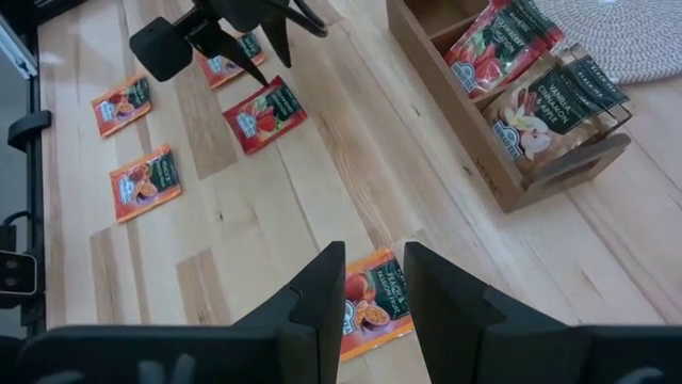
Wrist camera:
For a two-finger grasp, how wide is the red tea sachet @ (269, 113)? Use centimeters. 7.4 centimeters
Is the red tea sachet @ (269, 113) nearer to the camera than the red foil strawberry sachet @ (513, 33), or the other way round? the red foil strawberry sachet
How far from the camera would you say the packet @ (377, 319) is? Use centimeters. 26.7 centimeters
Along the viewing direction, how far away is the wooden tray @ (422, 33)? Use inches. 12.1 inches
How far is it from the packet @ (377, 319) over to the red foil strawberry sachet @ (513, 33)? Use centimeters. 24.6 centimeters
